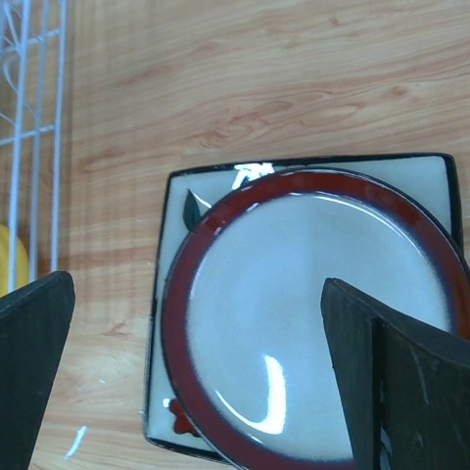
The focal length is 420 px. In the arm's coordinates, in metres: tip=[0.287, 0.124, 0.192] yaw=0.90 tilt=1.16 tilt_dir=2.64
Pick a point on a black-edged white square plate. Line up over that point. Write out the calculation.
Black-edged white square plate: at (419, 173)
Going straight down, the gripper lands at: (288, 310)
Offset right in the picture: about 0.090 m
Offset up in the picture: about 0.086 m
Picture right, in the arm's axes = (cos(yaw), sin(yaw)) = (cos(0.90), sin(0.90)) = (0.622, 0.783)
Picture up, in the arm's axes = (-sin(yaw), cos(yaw)) = (-0.783, 0.622)
Move = offset right * picture right + offset up * picture up = 0.090 * (0.622, 0.783) + 0.086 * (-0.783, 0.622) = (-0.011, 0.124) m
New position = tip + move = (0.287, 0.124) + (-0.011, 0.124) = (0.276, 0.248) m
Length of the move = sqrt((-0.011)^2 + 0.124^2) = 0.124 m
Lined up before moving (within 0.02 m)? 0.124 >= 0.02, so no
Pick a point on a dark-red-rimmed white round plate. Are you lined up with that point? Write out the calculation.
Dark-red-rimmed white round plate: at (315, 224)
Going straight down, the gripper lands at: (288, 310)
Offset right in the picture: about 0.022 m
Offset up in the picture: about 0.057 m
Picture right, in the arm's axes = (cos(yaw), sin(yaw)) = (cos(0.90), sin(0.90)) = (0.622, 0.783)
Picture up, in the arm's axes = (-sin(yaw), cos(yaw)) = (-0.783, 0.622)
Move = offset right * picture right + offset up * picture up = 0.022 * (0.622, 0.783) + 0.057 * (-0.783, 0.622) = (-0.031, 0.053) m
New position = tip + move = (0.287, 0.124) + (-0.031, 0.053) = (0.256, 0.177) m
Length of the move = sqrt((-0.031)^2 + 0.053^2) = 0.061 m
Lined up (within 0.02 m)? 0.061 >= 0.02, so no
